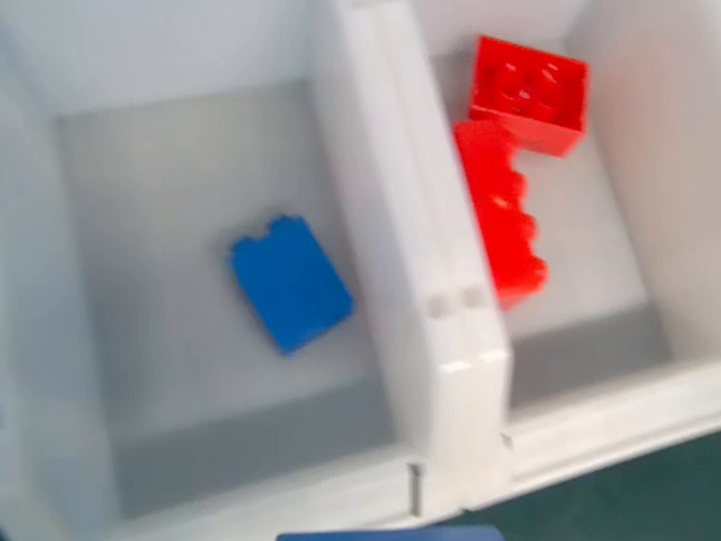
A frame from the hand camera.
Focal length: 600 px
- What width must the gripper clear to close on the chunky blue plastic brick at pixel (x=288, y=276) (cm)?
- 3 centimeters
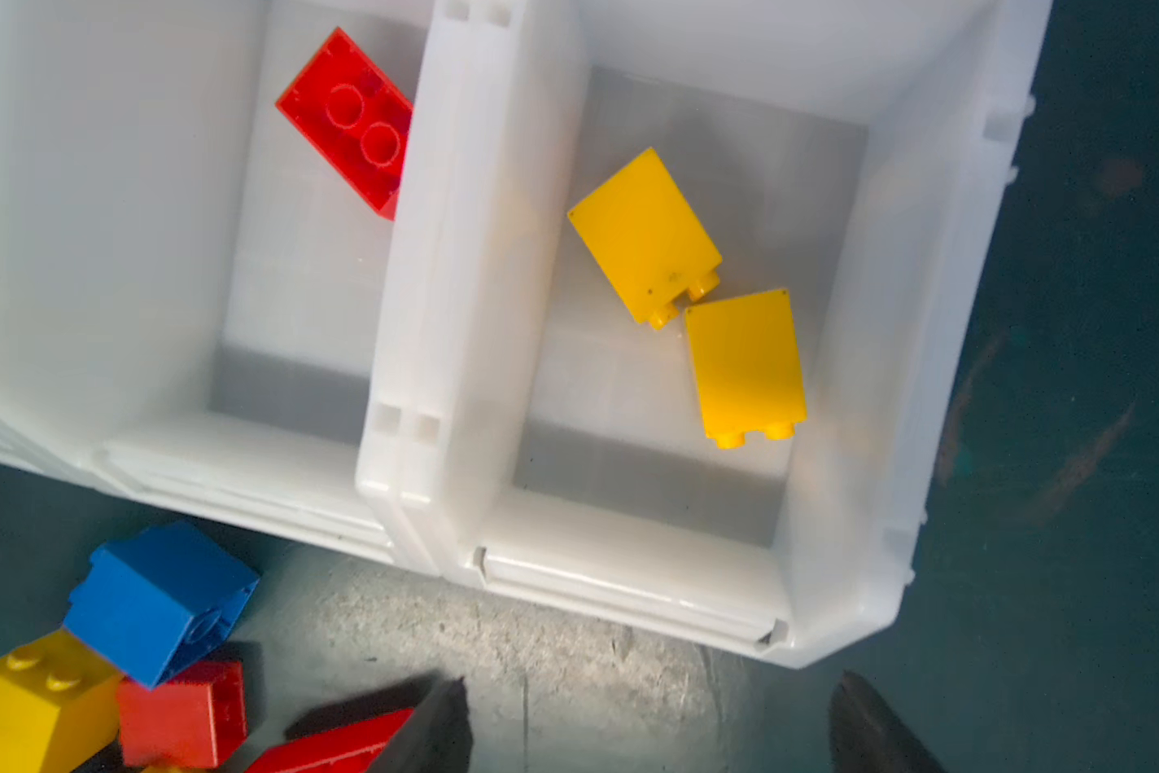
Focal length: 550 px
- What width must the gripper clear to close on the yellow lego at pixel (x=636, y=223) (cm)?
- 3 centimeters
